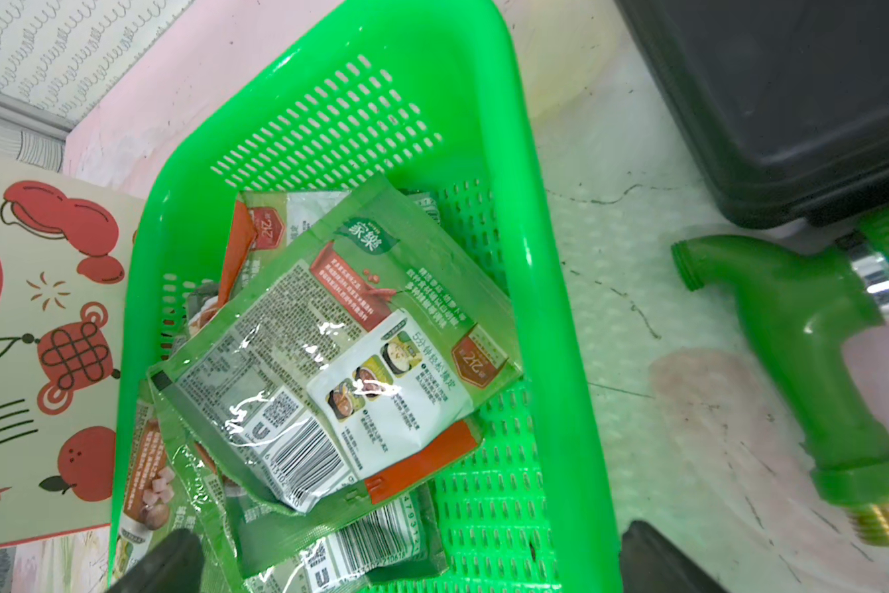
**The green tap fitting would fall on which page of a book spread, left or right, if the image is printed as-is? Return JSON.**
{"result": "right"}

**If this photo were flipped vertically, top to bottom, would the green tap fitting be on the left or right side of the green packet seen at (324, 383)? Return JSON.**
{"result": "right"}

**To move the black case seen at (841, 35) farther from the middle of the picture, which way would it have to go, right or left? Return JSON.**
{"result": "right"}

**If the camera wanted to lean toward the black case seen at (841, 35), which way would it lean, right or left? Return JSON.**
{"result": "right"}

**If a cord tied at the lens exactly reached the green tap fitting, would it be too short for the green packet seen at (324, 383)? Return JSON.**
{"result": "yes"}

